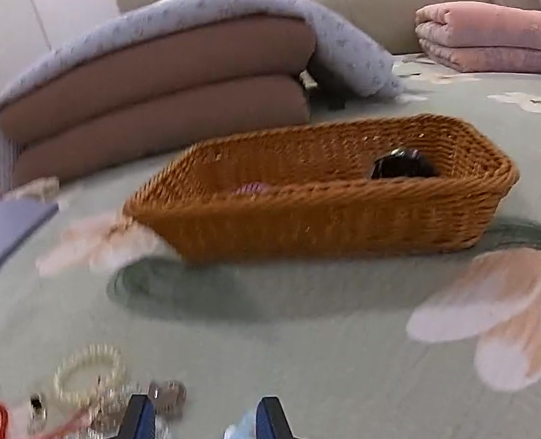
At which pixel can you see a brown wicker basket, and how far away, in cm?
(315, 201), 25.3 cm

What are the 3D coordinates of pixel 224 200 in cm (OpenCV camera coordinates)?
(-3.0, -1.3, 26.8)

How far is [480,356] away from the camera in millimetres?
187

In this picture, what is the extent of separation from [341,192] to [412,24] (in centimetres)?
162.8

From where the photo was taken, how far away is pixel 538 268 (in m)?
0.24

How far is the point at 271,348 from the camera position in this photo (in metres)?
0.23

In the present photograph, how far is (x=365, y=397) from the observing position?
181 millimetres

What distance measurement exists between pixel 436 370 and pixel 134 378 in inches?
6.83

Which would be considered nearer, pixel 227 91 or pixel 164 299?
pixel 164 299

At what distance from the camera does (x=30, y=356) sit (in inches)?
10.22

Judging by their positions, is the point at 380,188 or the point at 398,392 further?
the point at 380,188

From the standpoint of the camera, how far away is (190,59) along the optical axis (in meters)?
0.68

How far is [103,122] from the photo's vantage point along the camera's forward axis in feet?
2.36

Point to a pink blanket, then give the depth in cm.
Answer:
(508,38), 101.6 cm

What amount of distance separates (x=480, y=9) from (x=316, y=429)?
4.308 ft

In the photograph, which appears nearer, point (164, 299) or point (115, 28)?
point (164, 299)

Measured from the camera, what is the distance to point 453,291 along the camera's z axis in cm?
23.8

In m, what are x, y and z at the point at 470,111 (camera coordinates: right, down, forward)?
(0.355, -0.204, 0.647)

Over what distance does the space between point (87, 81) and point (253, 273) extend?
0.59m
